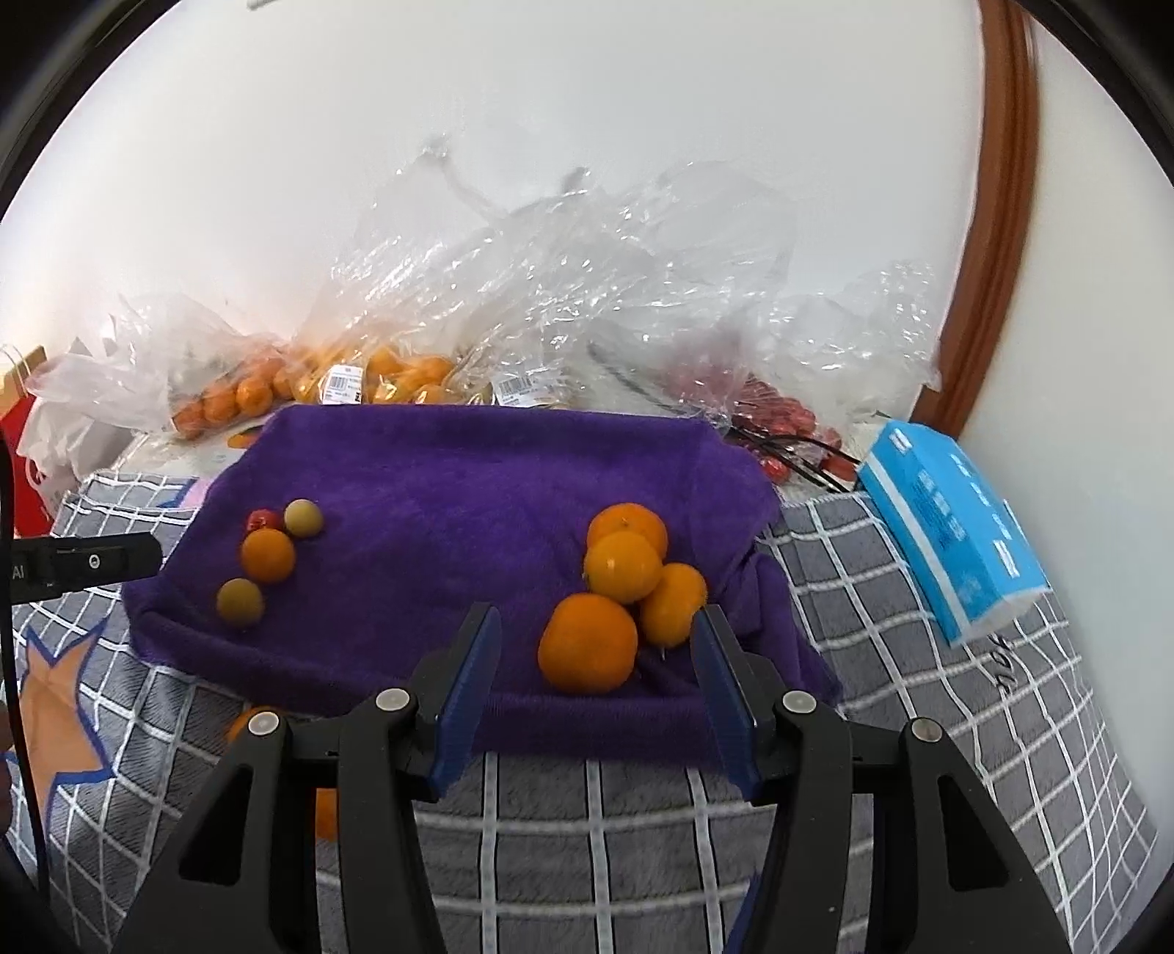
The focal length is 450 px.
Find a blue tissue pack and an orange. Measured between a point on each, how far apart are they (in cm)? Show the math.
Blue tissue pack: at (976, 568), depth: about 19.0 cm
Orange: at (588, 641), depth: about 17.2 cm
Difference in the image plane: about 22.2 cm
Depth difference = 19.0 - 17.2 = 1.8 cm
Total distance = sqrt(difference in the image plane^2 + depth difference^2) = sqrt(22.2^2 + 1.8^2) = 22.3 cm
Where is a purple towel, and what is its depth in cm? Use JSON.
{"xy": [450, 508], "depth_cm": 27.0}
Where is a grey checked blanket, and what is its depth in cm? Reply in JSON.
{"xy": [540, 856], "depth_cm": 13.3}
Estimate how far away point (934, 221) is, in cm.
32.5
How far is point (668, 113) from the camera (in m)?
0.286
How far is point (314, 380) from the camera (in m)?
0.349
